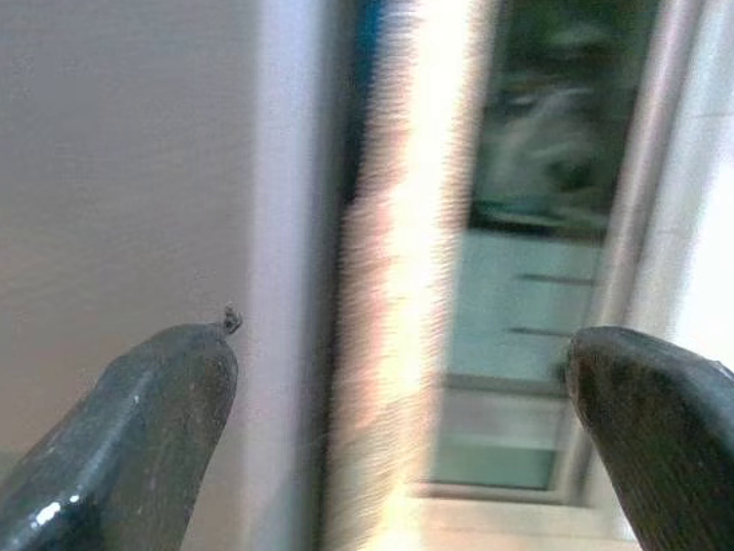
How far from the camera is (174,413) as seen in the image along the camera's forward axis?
7.4 centimetres

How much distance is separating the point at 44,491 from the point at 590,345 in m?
0.080

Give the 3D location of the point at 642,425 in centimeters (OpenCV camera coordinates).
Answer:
(3.9, 2.1, 7.7)

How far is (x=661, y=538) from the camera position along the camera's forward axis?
2.87 inches

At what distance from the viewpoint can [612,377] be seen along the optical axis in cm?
8.4

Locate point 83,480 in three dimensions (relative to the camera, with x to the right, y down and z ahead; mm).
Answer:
(-30, 22, 57)

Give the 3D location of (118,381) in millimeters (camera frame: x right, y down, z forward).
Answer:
(-32, 14, 70)

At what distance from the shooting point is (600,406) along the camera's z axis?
0.089 meters

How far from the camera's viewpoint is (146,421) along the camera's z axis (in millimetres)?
66

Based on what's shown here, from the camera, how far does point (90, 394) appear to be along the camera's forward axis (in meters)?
0.070

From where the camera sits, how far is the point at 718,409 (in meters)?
0.065

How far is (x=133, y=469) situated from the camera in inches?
2.47

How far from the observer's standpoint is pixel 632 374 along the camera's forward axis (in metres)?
0.078
